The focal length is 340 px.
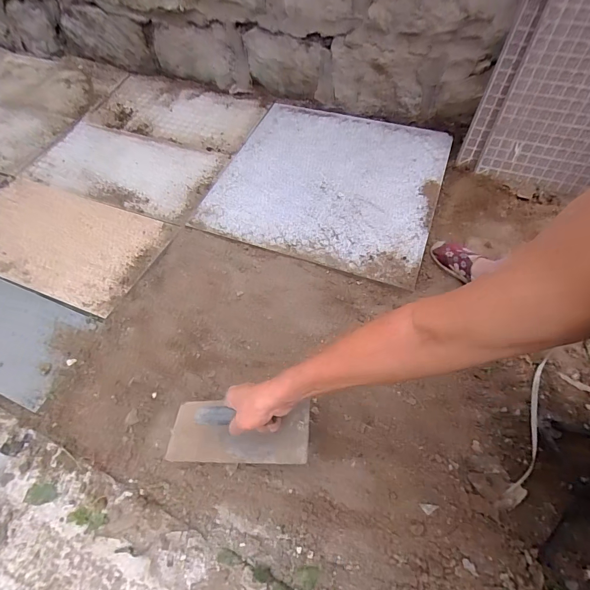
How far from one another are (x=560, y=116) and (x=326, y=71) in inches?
27.29

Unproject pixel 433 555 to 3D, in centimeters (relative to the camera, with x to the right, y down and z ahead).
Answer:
(21.1, 39.6, 51.5)

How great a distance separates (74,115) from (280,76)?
0.796m

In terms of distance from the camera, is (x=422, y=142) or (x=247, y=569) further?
(x=422, y=142)

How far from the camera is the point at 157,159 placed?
3.549ft

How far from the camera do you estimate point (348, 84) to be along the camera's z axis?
113.2 cm

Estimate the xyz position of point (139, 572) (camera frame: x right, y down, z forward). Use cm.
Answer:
(-23.1, 41.3, 50.5)

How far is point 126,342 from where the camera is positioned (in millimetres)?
738

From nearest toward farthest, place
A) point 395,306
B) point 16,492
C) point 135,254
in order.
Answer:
point 16,492, point 395,306, point 135,254

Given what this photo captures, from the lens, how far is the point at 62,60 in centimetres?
143.2

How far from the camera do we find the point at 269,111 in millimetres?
1219

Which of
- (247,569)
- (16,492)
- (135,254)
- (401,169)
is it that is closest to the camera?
(247,569)

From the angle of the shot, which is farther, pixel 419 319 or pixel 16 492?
pixel 16 492

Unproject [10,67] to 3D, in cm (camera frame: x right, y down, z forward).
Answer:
(-126.3, -101.3, 150.6)

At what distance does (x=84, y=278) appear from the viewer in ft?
2.719

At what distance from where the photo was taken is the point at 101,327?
0.751m

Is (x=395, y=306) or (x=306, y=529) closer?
(x=306, y=529)

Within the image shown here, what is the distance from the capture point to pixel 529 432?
0.618 metres

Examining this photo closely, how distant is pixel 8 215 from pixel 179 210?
0.500m

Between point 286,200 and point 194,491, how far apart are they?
0.730 meters

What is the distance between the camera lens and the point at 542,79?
84.3 cm

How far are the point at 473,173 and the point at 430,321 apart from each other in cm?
88.7

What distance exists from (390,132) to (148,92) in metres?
0.937
